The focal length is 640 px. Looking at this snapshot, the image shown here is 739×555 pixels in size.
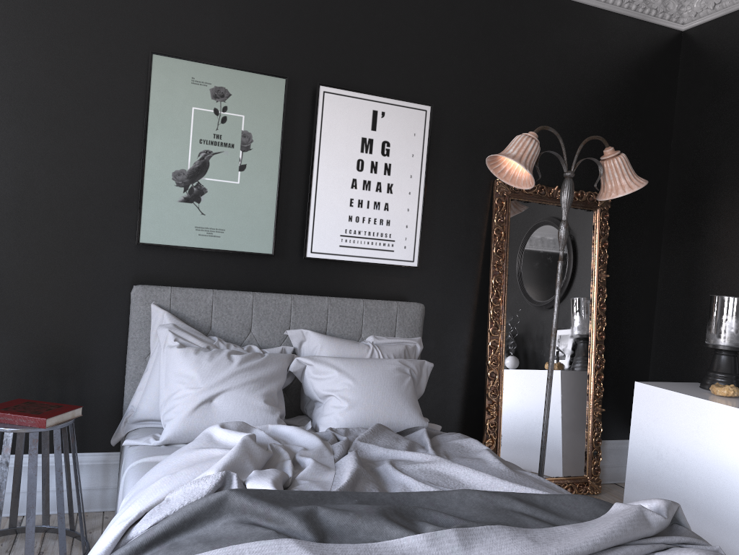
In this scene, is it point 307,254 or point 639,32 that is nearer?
point 307,254

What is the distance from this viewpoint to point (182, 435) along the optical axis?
3.01 metres

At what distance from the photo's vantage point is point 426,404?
436 centimetres

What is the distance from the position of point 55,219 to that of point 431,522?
2.65 metres

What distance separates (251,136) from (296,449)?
6.45 feet

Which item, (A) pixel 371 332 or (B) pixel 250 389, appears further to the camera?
(A) pixel 371 332

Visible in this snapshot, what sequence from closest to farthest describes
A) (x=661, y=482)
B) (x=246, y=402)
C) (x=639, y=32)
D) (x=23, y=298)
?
1. (x=246, y=402)
2. (x=23, y=298)
3. (x=661, y=482)
4. (x=639, y=32)

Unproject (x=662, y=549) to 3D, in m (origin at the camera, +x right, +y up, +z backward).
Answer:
(0.93, -0.82, -2.04)

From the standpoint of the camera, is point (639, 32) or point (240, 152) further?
point (639, 32)

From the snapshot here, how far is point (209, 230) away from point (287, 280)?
0.57m

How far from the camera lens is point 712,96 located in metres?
4.66

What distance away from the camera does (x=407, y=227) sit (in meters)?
4.18

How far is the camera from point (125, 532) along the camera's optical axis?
6.72 ft

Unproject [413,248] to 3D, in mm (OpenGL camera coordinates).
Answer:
(287, 271, -4201)

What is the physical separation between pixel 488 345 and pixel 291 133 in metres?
1.90

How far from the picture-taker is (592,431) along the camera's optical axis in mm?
4628

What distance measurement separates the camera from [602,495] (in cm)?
464

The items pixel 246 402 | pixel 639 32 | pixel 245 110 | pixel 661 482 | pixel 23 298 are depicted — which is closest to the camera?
pixel 246 402

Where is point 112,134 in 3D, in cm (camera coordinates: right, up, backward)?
(-143, 86, -356)

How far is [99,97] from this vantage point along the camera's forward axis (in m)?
3.53

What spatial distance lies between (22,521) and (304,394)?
164 centimetres

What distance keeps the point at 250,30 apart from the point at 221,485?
9.01 ft

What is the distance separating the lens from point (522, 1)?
14.5 ft
